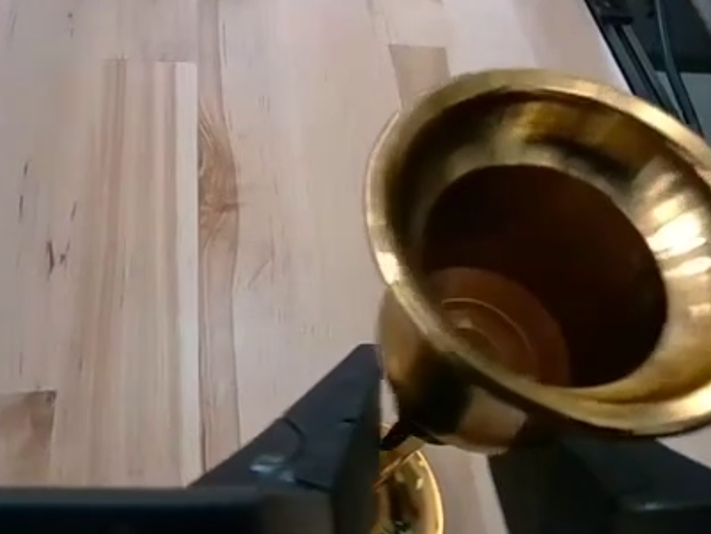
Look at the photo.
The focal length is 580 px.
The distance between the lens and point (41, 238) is 22.0 centimetres.
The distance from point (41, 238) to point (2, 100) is 7.5 centimetres.
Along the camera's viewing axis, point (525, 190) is 8.5 centimetres out.
